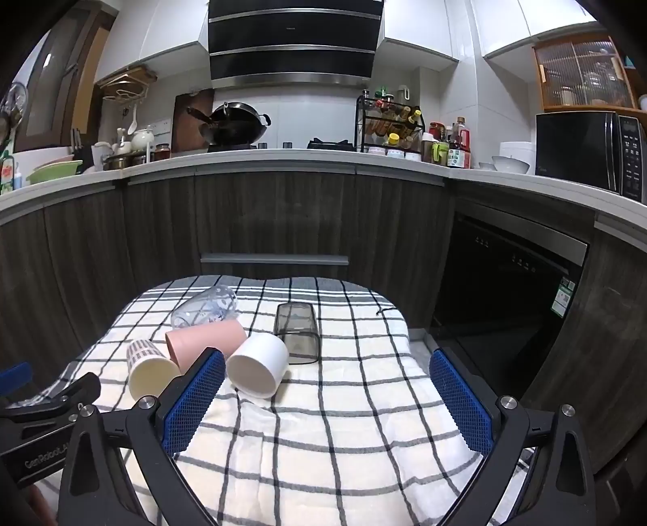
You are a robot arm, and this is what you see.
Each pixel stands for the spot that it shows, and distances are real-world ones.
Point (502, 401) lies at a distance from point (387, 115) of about 135.7 cm.
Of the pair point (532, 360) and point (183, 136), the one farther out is point (183, 136).
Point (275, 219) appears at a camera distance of 87.9 cm.
